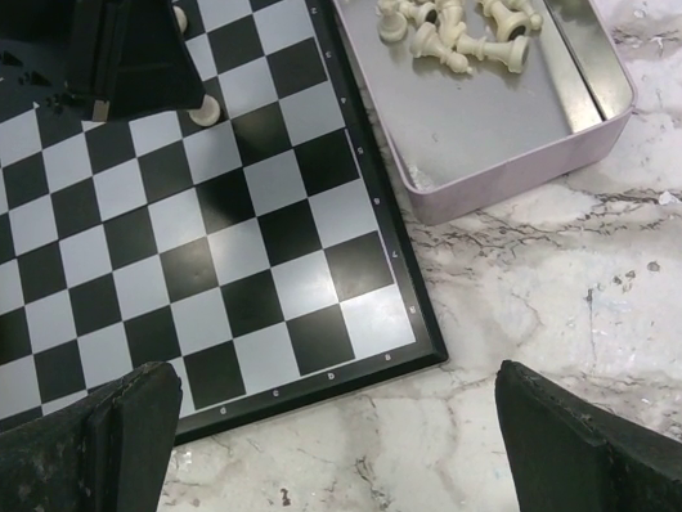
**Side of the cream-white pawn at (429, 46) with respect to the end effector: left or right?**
right

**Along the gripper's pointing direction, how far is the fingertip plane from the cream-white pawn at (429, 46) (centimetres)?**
23.5

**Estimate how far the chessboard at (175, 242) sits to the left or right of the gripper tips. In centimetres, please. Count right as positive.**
-9.9

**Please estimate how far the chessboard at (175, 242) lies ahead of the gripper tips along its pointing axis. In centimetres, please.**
15.7

